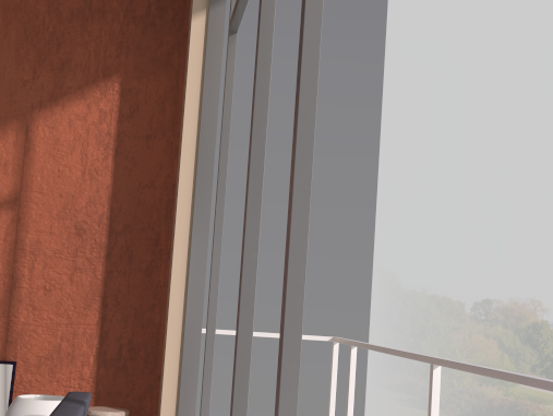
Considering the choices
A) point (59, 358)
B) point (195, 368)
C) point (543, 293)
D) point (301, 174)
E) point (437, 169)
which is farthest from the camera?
point (437, 169)

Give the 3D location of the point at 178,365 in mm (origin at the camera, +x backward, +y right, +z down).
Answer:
(-4965, -503, 805)

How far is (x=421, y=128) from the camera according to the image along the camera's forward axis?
22947 mm

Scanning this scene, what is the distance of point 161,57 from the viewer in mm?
5685

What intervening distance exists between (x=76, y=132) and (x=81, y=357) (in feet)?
4.21

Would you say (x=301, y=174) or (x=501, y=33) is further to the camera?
(x=501, y=33)

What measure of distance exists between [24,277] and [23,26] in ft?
4.75

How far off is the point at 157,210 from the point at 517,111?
685 inches

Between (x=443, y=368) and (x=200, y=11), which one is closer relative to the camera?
(x=200, y=11)

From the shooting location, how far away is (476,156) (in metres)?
22.1

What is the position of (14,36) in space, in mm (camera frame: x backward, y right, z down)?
(-5578, -1510, -988)

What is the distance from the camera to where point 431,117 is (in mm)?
22844

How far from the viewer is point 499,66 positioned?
2211 cm

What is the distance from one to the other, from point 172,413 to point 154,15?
2.31 metres

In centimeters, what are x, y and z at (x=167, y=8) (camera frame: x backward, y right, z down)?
(-571, -65, -118)

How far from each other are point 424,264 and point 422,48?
5.19 meters

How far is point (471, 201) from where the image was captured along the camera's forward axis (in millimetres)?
22070

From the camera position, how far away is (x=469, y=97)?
22399 mm

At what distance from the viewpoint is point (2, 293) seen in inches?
214

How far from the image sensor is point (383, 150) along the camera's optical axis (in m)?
23.4

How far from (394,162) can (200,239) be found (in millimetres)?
18542

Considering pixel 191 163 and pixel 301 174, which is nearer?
pixel 301 174

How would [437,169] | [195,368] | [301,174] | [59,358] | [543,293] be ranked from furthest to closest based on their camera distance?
[437,169], [543,293], [59,358], [195,368], [301,174]
